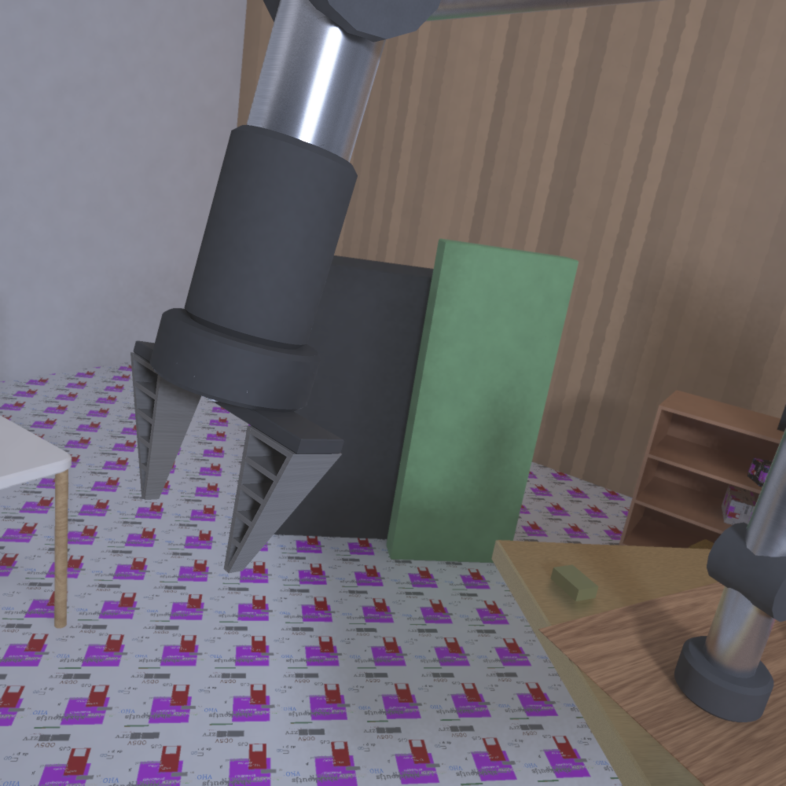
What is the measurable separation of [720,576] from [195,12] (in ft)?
12.63

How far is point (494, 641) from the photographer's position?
1.89 metres

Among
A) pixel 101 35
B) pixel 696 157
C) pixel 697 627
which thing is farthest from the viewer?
pixel 101 35

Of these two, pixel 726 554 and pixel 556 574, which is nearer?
pixel 726 554

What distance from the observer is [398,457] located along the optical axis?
7.352 ft

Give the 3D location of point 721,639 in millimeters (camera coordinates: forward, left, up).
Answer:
(557, -273, -205)

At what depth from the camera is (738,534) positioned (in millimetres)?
551

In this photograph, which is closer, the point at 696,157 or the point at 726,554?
the point at 726,554

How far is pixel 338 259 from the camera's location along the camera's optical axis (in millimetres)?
2126

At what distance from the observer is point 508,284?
1.98 meters

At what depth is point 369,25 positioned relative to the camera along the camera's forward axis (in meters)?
0.24

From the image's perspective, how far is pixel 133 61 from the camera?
3.28 meters

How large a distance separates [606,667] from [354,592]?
4.892ft

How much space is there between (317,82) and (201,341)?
10.5cm

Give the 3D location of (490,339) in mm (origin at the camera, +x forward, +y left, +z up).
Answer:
(2027, -294, 161)

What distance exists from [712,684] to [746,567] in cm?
10.4

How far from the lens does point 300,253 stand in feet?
0.84

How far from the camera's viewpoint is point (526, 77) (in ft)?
9.73

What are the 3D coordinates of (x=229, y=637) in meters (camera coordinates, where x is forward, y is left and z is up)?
(1.735, 0.423, -0.634)

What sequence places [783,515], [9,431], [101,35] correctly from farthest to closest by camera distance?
[101,35]
[9,431]
[783,515]

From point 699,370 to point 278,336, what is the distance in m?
2.85

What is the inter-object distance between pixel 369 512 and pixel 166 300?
220.5 cm

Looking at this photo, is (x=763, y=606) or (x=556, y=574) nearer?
(x=763, y=606)
